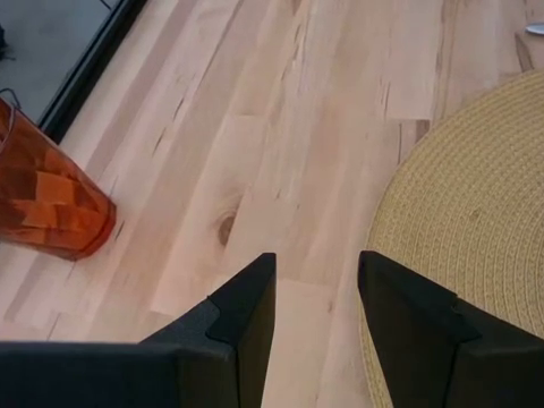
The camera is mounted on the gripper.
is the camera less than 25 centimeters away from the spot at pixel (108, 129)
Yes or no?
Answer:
No
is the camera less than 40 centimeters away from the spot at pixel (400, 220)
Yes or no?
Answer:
Yes
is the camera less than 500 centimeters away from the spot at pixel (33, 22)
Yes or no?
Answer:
Yes
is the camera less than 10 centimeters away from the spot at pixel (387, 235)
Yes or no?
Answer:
No
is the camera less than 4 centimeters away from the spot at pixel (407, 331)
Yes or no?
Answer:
No
